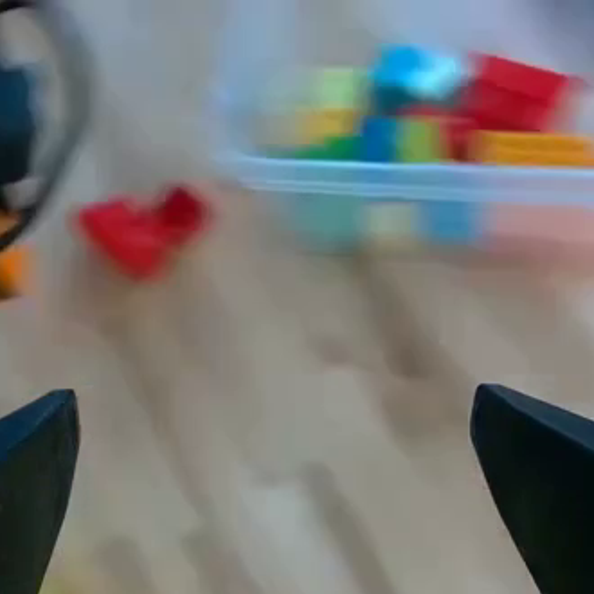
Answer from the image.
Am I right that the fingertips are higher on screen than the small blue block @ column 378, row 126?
No.
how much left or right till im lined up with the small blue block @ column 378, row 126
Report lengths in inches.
My estimate is 3.2 in to the right.
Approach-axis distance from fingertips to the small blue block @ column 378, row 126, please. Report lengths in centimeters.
About 30.1 cm along the axis.
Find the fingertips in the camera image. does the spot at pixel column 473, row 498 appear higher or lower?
The spot at pixel column 473, row 498 is lower in the camera image.
